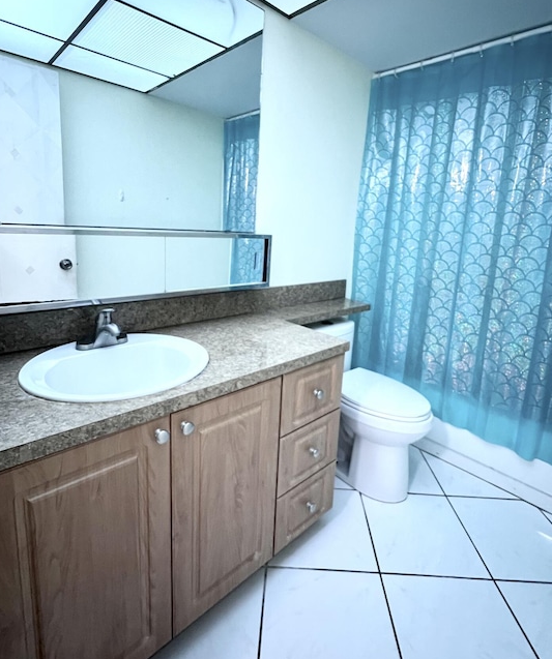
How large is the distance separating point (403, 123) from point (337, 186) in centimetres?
43

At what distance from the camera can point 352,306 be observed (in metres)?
2.06

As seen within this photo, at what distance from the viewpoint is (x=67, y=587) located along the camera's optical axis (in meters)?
0.83

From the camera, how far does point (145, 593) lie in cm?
99

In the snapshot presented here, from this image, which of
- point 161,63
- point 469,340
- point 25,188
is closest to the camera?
point 25,188

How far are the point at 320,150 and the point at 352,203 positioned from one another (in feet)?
1.24

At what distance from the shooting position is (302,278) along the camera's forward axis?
207 centimetres

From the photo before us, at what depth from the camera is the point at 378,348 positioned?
2.24 metres

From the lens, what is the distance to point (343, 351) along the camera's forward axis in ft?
4.59

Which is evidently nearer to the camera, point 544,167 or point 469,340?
point 544,167

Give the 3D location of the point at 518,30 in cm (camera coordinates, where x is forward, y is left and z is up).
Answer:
(160, -97, 119)

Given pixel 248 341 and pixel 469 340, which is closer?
pixel 248 341

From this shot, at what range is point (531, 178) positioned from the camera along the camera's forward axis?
1620 millimetres

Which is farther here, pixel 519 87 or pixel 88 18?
pixel 519 87

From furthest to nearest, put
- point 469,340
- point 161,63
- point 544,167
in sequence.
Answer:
point 469,340, point 544,167, point 161,63

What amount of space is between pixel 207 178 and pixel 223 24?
0.56 meters

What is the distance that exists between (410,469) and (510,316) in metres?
0.90

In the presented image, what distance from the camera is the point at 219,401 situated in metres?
1.03

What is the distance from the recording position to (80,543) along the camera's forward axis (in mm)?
835

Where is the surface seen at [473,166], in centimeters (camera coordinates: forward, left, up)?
(177, -87, 72)

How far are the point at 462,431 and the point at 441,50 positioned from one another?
1.81 meters

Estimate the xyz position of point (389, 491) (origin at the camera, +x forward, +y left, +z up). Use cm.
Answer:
(181, -52, -73)

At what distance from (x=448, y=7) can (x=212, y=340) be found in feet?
4.94
